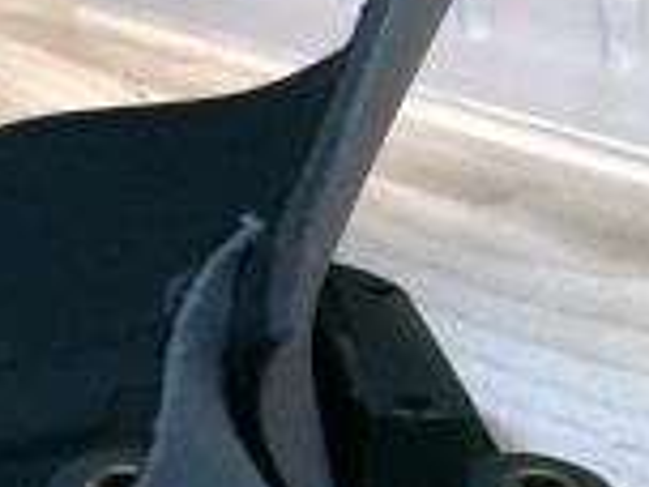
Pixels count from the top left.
Please report the distance between the lens and the spot at pixel column 505, row 224. Use millimetres.
240 millimeters
The spot at pixel column 497, row 348 — depth? Use millimetres.
215 millimeters
I'm wondering how far the spot at pixel column 497, row 348 is from the spot at pixel column 612, row 53. Use millimetres.
74 millimeters
